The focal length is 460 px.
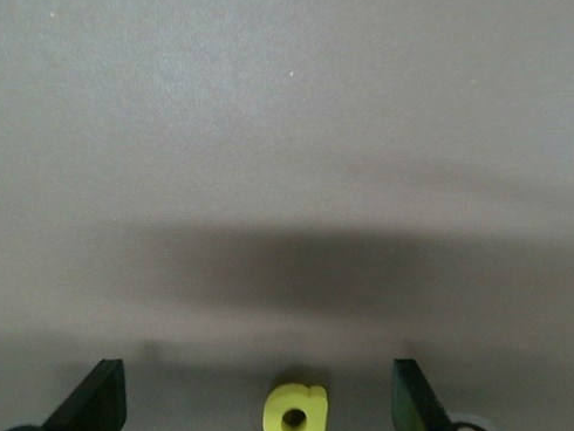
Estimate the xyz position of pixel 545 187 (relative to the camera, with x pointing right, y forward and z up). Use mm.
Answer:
(103, 179, 11)

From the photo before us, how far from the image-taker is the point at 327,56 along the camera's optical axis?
170 millimetres

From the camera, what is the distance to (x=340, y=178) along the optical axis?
17.6 cm

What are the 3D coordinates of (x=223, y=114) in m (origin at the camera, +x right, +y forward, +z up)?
(-0.024, 0.171, 0.039)

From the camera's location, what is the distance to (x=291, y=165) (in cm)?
17.5

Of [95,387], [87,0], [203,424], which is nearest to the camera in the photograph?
[95,387]

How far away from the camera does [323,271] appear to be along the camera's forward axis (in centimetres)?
18.1

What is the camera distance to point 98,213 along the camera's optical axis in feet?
0.57

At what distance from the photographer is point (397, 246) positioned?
0.592 ft

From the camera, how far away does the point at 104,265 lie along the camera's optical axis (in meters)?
0.18

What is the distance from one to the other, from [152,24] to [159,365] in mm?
132

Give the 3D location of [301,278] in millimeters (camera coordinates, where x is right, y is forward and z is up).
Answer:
(6, 181, -25)

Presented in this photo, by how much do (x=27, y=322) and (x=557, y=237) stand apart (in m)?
0.21

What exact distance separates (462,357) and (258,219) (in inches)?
3.99

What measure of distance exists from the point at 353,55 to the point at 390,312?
102 mm

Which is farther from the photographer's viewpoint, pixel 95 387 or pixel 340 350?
pixel 340 350

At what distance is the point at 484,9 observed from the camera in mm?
169

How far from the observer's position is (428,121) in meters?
0.17

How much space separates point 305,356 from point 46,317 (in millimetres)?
103

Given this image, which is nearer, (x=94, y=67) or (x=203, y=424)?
(x=94, y=67)

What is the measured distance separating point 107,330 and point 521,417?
0.573ft

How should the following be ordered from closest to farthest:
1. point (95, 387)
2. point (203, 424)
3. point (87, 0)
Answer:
point (95, 387)
point (87, 0)
point (203, 424)

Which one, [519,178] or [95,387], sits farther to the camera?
[519,178]
